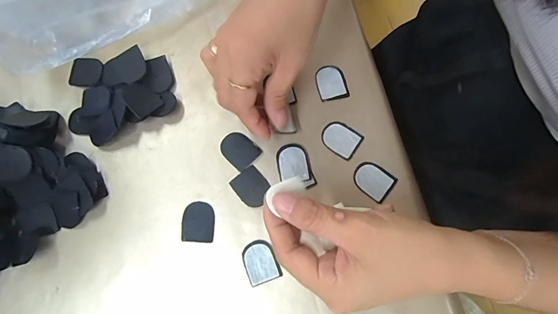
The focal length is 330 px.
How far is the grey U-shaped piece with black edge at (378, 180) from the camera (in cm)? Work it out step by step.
Endpoints: (356, 167), (389, 192)
Real size: about 3.6 cm
Apparent size = sqrt((389 - 356)^2 + (192 - 167)^2) = 41 px
Distance = focal length * real size / apparent size = 330 * 3.6 / 41 = 29.0 cm
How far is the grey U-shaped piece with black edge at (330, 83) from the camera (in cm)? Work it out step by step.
Endpoints: (326, 65), (336, 99)
Real size: about 3.3 cm
Apparent size = sqrt((336 - 326)^2 + (99 - 65)^2) = 35 px
Distance = focal length * real size / apparent size = 330 * 3.3 / 35 = 31.1 cm
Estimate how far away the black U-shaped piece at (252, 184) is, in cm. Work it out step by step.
Endpoints: (237, 175), (262, 205)
Real size: about 3.4 cm
Apparent size = sqrt((262 - 237)^2 + (205 - 175)^2) = 39 px
Distance = focal length * real size / apparent size = 330 * 3.4 / 39 = 28.8 cm
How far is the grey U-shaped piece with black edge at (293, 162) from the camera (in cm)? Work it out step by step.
Endpoints: (293, 143), (293, 177)
Real size: about 3.0 cm
Apparent size = 177 - 143 = 34 px
Distance = focal length * real size / apparent size = 330 * 3.0 / 34 = 29.1 cm
